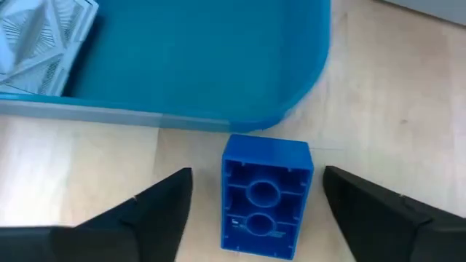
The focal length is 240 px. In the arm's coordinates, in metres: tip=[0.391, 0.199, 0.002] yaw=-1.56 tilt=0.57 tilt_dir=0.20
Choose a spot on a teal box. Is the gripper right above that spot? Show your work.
Teal box: at (183, 58)
Where the gripper would land: (256, 174)
Error right in the image ~ -0.038 m
Error up in the image ~ 0.062 m
Image right, in the arm's axes = (cos(yaw), sin(yaw)) = (cos(-1.56), sin(-1.56)) = (0.011, -1.000)
Image up, in the arm's axes = (-sin(yaw), cos(yaw)) = (1.000, 0.011)
Move = error right * image right + error up * image up = -0.038 * (0.011, -1.000) + 0.062 * (1.000, 0.011) = (0.062, 0.039) m
Goal = tip + move = (0.391, 0.199) + (0.062, 0.039) = (0.453, 0.238) m
Length of the move = sqrt(0.062**2 + 0.039**2) = 0.073 m
Lined up (within 0.02 m)? 0.073 >= 0.02, so no
